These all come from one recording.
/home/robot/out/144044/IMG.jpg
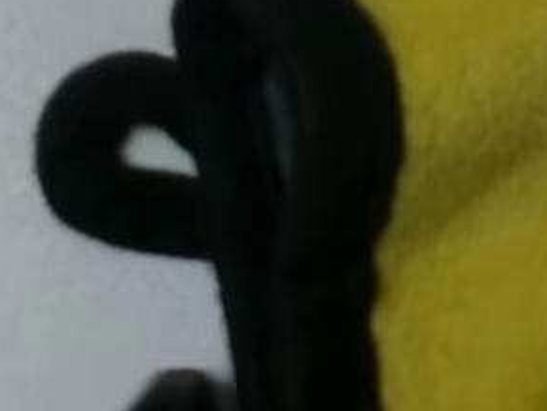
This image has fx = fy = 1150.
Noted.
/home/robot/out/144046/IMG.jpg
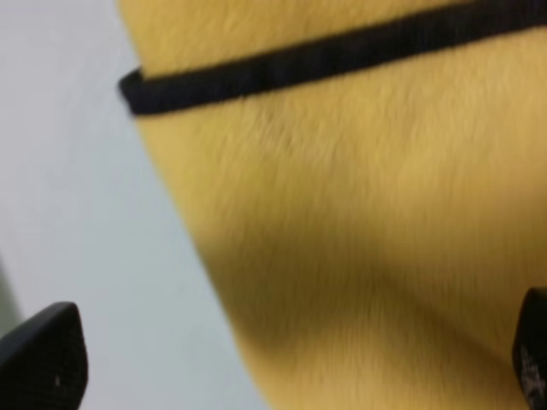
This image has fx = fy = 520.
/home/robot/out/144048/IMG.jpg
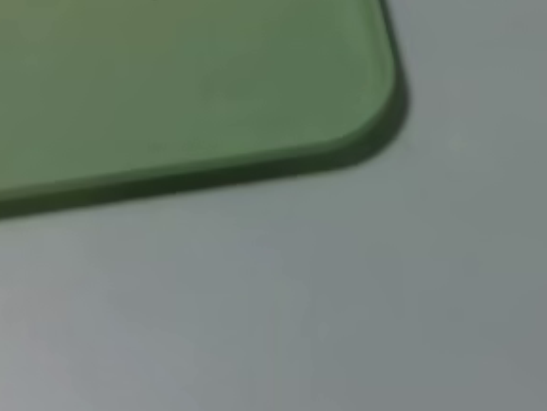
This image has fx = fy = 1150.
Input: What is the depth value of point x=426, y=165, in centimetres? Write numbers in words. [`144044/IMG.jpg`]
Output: eleven centimetres
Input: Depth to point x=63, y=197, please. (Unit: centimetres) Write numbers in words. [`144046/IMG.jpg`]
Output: nineteen centimetres
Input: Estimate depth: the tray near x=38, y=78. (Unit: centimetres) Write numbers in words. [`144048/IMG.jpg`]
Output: thirty-nine centimetres
